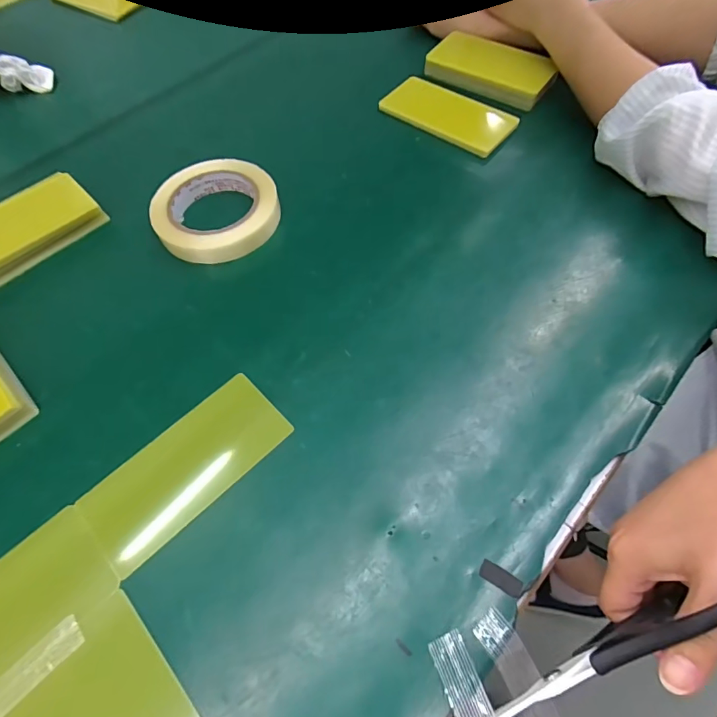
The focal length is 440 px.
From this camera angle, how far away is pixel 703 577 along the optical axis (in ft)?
0.687

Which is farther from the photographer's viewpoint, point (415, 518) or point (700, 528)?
point (415, 518)

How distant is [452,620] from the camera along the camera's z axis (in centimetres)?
25.5

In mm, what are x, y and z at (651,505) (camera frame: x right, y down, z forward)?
(166, 84, 249)

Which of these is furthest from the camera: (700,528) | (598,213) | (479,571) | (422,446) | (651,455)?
(651,455)

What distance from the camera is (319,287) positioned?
38.1 cm

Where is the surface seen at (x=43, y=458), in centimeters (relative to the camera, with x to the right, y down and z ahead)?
(-22.5, 7.1, 31.3)

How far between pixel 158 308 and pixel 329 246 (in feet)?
0.527

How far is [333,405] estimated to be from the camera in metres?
0.330

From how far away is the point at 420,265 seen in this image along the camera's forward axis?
0.385 meters

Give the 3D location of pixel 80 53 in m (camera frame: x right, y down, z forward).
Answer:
(-0.355, -0.389, 0.560)

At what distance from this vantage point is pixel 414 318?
14.17 inches

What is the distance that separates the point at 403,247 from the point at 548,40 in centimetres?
28.5

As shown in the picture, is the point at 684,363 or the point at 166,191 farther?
the point at 166,191

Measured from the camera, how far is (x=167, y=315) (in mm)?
377

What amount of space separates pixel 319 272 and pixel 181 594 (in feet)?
0.862

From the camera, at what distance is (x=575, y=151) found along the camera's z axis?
0.434m

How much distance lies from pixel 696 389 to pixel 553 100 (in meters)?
0.353

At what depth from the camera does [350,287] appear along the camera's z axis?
0.380 m

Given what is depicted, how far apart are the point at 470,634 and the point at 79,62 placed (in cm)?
74.2

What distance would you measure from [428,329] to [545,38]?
1.166 ft

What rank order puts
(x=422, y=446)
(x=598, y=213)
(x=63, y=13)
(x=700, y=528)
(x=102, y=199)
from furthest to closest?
(x=63, y=13) → (x=102, y=199) → (x=598, y=213) → (x=422, y=446) → (x=700, y=528)

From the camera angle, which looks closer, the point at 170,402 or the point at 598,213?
the point at 170,402
